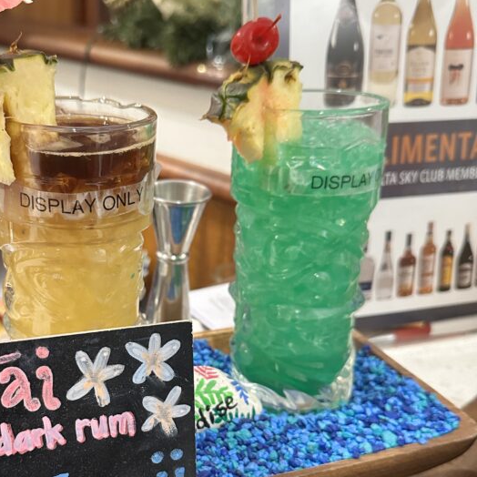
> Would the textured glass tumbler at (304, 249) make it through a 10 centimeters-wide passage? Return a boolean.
True
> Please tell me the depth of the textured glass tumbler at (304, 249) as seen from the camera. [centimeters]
It's 53.9 centimeters away.
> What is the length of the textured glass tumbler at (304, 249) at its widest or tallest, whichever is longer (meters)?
close to 0.170 meters
